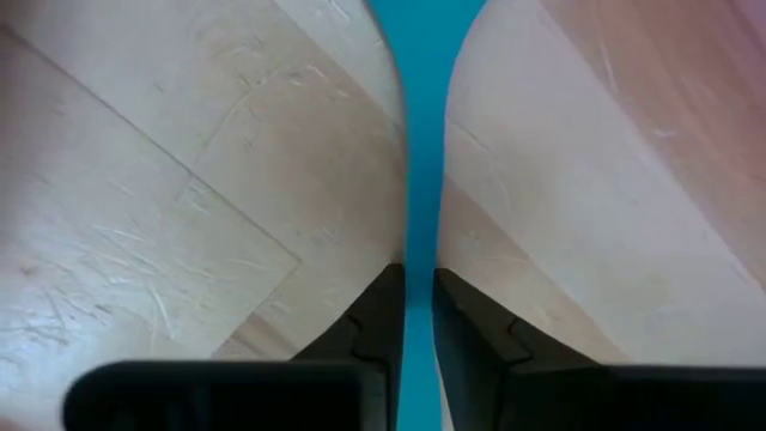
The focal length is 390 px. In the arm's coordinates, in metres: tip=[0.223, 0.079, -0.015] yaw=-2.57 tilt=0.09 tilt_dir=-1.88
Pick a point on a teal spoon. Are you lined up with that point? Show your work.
Teal spoon: at (424, 24)
Where the gripper would land: (420, 280)
Gap right in the picture ≈ -0.001 m
Gap up in the picture ≈ 0.066 m
Picture right, in the arm's axes = (cos(yaw), sin(yaw)) = (cos(-2.57), sin(-2.57)) = (-0.841, -0.541)
Picture up, in the arm's axes = (-sin(yaw), cos(yaw)) = (0.541, -0.841)
Move = gap right × picture right + gap up × picture up = -0.001 × (-0.841, -0.541) + 0.066 × (0.541, -0.841) = (0.037, -0.055) m
Goal = tip + move = (0.223, 0.079) + (0.037, -0.055) = (0.260, 0.024) m
Distance to move = √(0.037² + (-0.055)²) = 0.066 m
Lined up (within 0.02 m)? 0.066 ≥ 0.02, so no
